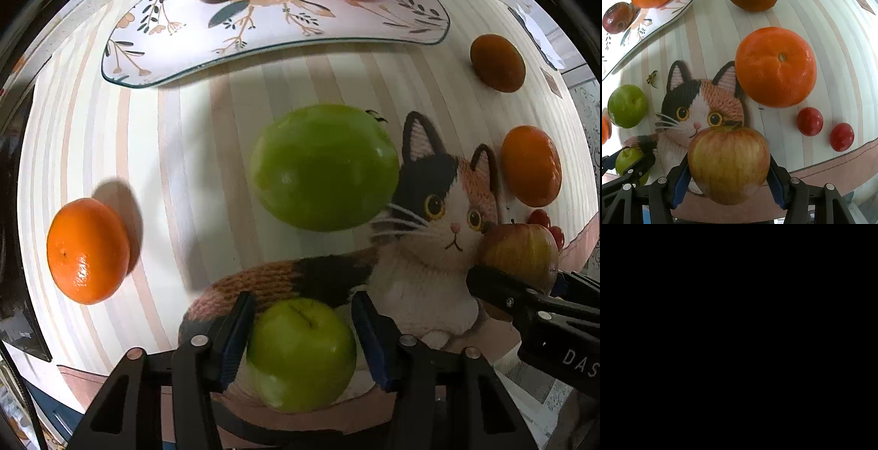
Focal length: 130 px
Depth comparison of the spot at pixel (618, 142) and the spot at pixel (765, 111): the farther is the spot at pixel (618, 142).
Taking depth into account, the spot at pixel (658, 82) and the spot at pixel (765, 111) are 13.0 centimeters apart.
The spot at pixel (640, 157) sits 12.5 centimeters from the camera.
